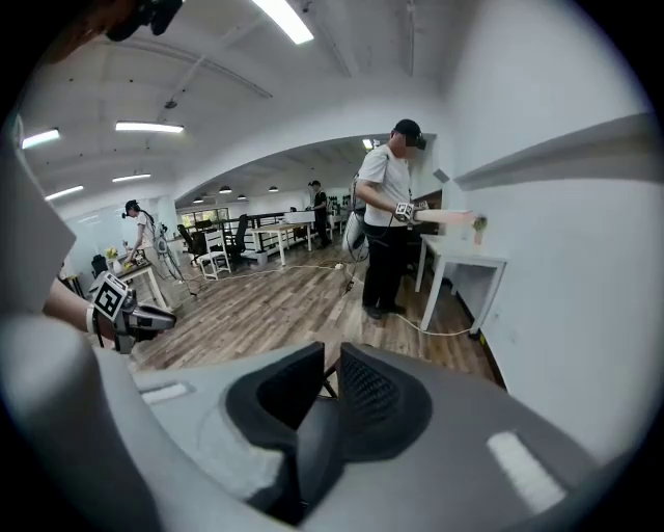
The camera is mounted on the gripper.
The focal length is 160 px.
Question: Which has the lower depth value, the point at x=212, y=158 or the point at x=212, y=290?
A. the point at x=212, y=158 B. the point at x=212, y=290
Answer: B

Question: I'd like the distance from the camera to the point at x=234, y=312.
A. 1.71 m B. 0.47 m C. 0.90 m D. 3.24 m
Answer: A

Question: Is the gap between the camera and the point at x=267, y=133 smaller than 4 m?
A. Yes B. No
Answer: A

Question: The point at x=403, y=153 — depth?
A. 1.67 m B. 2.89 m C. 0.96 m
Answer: C

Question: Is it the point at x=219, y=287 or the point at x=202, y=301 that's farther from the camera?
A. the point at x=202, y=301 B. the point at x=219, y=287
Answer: B

